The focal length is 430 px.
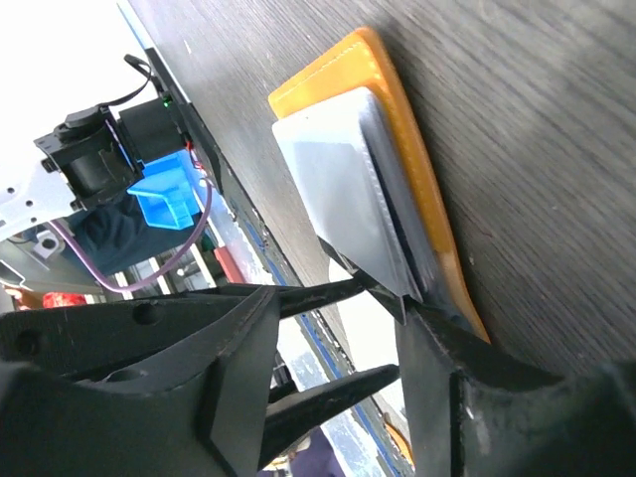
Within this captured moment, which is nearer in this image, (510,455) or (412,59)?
(510,455)

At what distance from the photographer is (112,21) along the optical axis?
683 millimetres

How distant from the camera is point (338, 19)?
11.7 centimetres

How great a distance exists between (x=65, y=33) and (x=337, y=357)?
2.105 ft

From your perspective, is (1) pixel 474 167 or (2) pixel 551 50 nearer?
(2) pixel 551 50

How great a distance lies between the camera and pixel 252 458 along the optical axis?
0.355 feet

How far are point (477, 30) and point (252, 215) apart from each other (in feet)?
1.131

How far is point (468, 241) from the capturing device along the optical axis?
0.351 ft

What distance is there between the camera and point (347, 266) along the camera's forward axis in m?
0.172

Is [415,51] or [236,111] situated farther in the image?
[236,111]

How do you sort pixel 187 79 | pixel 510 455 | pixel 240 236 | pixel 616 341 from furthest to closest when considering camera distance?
pixel 240 236 → pixel 187 79 → pixel 616 341 → pixel 510 455

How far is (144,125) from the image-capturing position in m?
0.476

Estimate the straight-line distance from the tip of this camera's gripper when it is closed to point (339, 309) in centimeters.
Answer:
11.8

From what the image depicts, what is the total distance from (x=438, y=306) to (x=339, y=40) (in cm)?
8.0

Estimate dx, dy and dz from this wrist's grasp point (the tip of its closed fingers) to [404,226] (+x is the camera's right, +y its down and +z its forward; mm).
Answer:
(17, -23, -36)

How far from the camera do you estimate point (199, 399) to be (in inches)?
2.75

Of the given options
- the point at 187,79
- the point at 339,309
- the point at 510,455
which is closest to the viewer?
the point at 510,455

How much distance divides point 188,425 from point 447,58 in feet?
0.269

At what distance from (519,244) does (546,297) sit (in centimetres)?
1.3

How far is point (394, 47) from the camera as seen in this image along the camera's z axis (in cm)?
10.1

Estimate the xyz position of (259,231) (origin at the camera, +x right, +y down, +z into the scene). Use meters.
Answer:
(-0.055, -0.007, 0.416)

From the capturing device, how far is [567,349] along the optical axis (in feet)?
0.297

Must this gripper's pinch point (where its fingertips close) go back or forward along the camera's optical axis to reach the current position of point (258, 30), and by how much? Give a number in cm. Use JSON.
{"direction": "forward", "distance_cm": 2.8}

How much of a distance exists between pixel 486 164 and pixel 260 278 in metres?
0.484

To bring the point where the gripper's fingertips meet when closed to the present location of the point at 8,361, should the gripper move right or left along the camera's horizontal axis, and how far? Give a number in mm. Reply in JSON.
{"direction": "left", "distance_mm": 93}

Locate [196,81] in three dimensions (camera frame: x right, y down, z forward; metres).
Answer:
(-0.101, -0.131, 0.368)

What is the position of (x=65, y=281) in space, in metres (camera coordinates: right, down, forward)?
(-0.549, 0.094, 0.963)
